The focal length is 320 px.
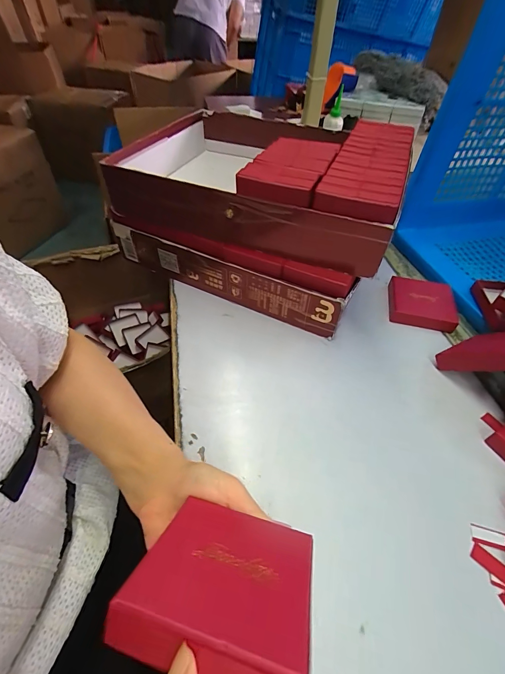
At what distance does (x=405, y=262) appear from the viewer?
59.5cm

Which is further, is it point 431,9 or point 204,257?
point 431,9

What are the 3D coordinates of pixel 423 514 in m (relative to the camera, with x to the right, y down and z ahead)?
(0.169, 0.176, 0.314)

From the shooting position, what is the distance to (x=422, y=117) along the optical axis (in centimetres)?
100.2

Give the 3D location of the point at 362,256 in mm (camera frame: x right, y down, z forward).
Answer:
(132, -96, 381)

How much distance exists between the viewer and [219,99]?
4.209 feet

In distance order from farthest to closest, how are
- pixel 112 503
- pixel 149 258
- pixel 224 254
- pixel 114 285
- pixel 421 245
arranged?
pixel 114 285 > pixel 421 245 > pixel 149 258 > pixel 224 254 > pixel 112 503

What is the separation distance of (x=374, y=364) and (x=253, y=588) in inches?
12.70

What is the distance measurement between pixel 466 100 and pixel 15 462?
0.694 m

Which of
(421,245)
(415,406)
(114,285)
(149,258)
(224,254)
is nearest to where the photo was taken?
(415,406)

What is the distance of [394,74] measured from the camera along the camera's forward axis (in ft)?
3.414

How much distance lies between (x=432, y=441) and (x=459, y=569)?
11.8cm

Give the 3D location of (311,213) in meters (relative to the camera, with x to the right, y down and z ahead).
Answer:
(0.068, -0.142, 0.366)

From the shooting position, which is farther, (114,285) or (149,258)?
(114,285)

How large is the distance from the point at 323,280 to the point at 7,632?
0.418 m

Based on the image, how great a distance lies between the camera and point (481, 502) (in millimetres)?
317

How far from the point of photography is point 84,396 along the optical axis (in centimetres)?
29.0

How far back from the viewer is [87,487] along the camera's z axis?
343mm

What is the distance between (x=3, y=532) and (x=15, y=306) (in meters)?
0.147

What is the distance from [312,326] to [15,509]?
0.368m

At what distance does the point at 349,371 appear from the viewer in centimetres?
42.1

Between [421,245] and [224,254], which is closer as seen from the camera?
[224,254]

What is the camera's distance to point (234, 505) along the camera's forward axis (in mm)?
226
